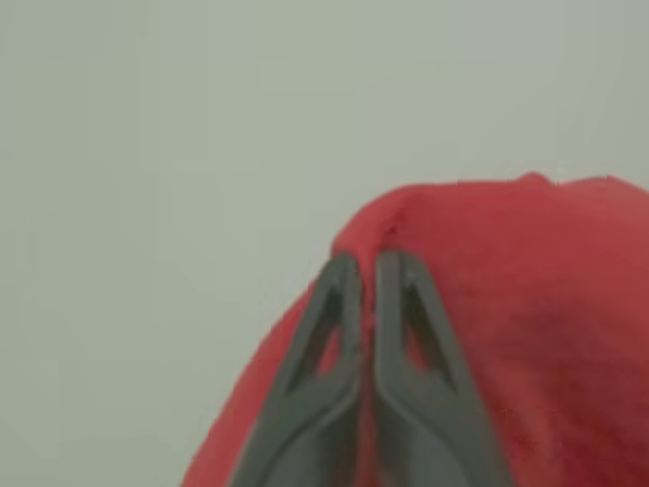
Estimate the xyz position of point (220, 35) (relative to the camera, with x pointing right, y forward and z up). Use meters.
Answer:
(-0.058, 0.431, 0.118)

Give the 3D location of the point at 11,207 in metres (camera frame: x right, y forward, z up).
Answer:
(-0.150, 0.368, 0.017)

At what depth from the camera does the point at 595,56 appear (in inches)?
19.88

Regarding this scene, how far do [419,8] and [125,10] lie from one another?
0.177 m

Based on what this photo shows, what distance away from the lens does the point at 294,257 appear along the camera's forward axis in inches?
15.87

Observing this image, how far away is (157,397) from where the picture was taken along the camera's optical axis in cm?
38.8

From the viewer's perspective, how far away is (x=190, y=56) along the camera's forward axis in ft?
1.387

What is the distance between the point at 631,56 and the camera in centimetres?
51.2

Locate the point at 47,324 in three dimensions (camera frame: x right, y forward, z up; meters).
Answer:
(-0.135, 0.374, -0.040)

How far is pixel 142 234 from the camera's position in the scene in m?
0.383

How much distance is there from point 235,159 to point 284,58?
0.259 ft

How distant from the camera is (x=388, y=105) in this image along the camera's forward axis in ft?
1.482

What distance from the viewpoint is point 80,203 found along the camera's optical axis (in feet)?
1.234

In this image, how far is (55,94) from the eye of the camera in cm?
39.0
